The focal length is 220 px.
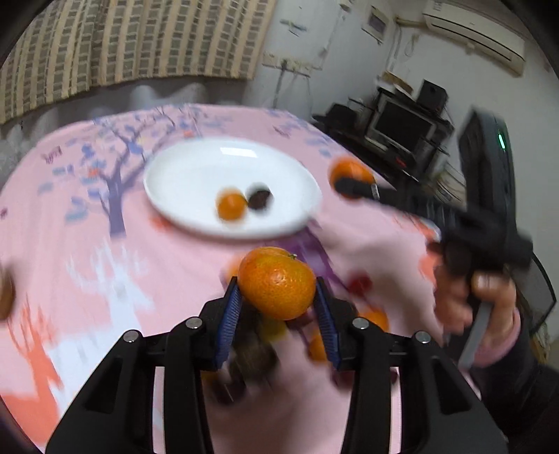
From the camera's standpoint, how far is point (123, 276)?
0.170 metres

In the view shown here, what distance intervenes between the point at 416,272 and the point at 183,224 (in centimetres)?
32.6

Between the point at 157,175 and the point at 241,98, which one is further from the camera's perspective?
the point at 241,98

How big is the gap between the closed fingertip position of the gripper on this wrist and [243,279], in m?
0.024

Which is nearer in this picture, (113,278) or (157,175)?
(113,278)

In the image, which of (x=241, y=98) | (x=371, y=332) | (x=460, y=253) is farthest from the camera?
(x=241, y=98)

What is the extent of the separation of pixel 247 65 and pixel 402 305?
107.7 centimetres

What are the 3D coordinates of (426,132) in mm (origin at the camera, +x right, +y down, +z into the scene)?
(972, -634, 1038)

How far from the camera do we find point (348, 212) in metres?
0.341

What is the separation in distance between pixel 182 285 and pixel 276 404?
13.6cm

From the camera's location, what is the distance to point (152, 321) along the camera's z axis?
152 mm

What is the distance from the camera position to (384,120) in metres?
1.284

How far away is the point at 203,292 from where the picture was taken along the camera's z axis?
0.188 metres

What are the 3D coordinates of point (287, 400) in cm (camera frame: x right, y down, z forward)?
(0.8, 13.6, 13.1)

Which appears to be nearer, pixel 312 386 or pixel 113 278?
pixel 312 386

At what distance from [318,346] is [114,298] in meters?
0.188

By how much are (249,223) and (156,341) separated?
0.652 feet

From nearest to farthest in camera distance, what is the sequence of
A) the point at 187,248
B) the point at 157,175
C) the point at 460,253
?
1. the point at 460,253
2. the point at 187,248
3. the point at 157,175

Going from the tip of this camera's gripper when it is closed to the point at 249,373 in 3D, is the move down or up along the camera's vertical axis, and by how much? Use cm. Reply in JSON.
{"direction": "down", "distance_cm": 6.9}

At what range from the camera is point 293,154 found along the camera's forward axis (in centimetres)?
45.9

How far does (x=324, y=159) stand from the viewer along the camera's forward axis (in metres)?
0.472

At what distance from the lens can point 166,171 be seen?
11.16 inches

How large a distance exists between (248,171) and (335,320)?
31.4 centimetres

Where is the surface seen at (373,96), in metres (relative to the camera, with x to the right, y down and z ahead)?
(0.768, -1.062, 1.341)

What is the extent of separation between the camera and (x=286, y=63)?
3.186 ft

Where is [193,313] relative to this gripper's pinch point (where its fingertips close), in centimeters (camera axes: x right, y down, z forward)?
(-7.4, 4.0, 4.0)

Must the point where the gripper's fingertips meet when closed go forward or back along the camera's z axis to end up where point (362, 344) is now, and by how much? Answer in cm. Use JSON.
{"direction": "back", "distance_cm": 6.7}
